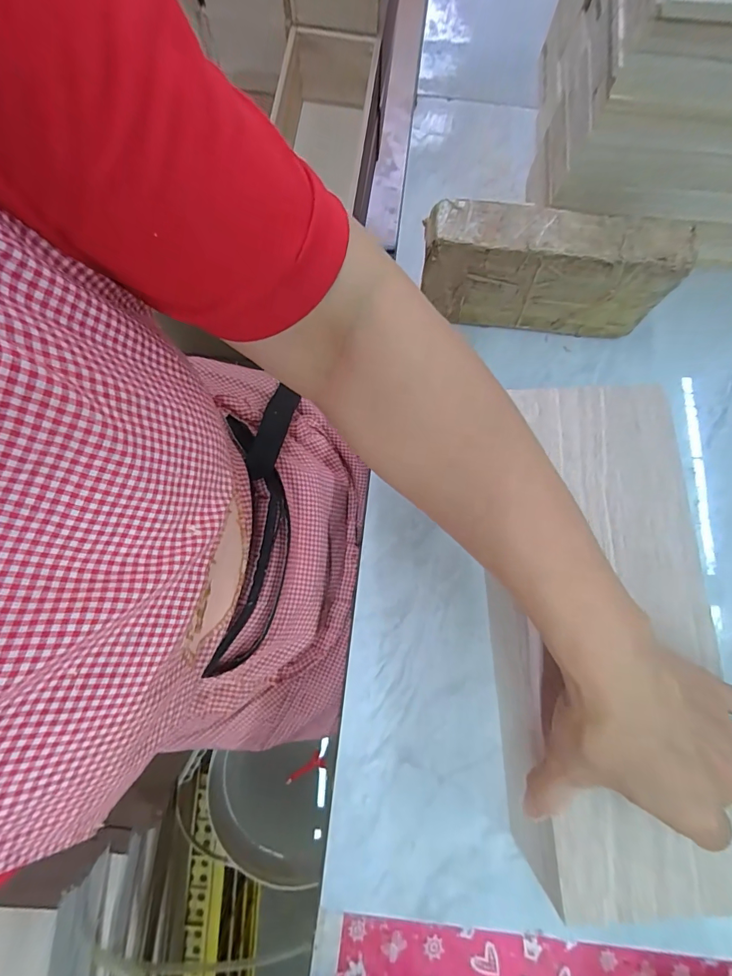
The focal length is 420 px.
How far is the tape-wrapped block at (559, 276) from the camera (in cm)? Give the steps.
Edge pixels: (423, 236), (694, 265)
True size: about 24.5 cm
Size in pixels = sqrt((694 - 423)^2 + (265 - 236)^2) = 273 px
Depth = focal length * true size / size in pixels = 420 * 24.5 / 273 = 37.7 cm
